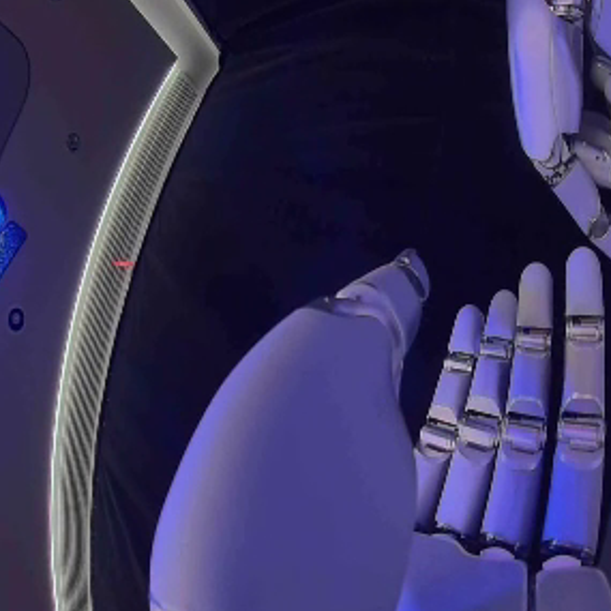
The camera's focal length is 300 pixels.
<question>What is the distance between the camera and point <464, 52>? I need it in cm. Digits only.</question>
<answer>73.4</answer>
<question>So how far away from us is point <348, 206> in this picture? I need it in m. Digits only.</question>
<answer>0.754</answer>
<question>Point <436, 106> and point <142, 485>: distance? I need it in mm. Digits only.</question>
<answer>1322</answer>
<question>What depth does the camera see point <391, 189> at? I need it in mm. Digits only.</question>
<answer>707</answer>
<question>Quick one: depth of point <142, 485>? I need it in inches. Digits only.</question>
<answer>34.4</answer>
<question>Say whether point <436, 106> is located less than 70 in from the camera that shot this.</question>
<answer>Yes</answer>
